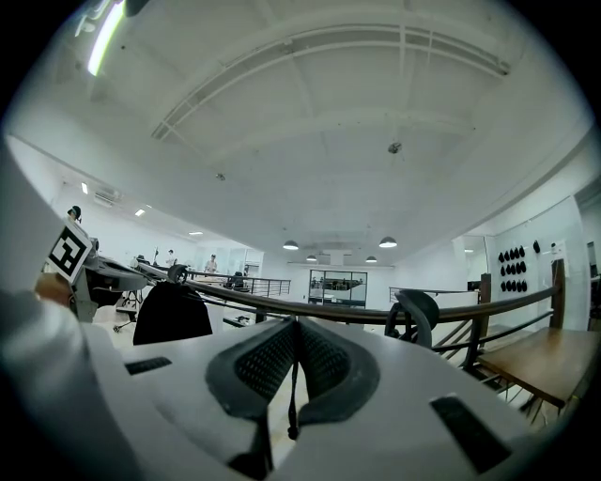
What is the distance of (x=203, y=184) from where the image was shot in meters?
2.606

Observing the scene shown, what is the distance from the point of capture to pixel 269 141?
7.330 ft

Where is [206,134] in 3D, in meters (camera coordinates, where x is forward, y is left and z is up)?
(1.913, 1.709, 2.045)

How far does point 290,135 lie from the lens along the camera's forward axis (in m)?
2.132

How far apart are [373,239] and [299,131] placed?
461.3cm

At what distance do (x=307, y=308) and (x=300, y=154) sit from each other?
2.744m

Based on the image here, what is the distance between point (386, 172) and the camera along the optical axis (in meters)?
2.514

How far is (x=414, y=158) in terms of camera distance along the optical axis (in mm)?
2016

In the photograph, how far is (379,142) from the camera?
1962 mm

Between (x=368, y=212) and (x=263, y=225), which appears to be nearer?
(x=368, y=212)

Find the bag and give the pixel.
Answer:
(173,316)

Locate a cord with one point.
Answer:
(293, 387)

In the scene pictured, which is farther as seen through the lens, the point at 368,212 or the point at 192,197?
the point at 368,212

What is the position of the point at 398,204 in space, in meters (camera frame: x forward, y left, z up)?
(3.262, -2.632, 1.132)

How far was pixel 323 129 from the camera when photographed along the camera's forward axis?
1.962 meters

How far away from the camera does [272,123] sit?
1.916m

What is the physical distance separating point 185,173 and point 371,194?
165.67 inches

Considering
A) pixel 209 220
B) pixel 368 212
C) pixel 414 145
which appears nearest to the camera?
pixel 414 145

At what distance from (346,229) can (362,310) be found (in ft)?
14.690
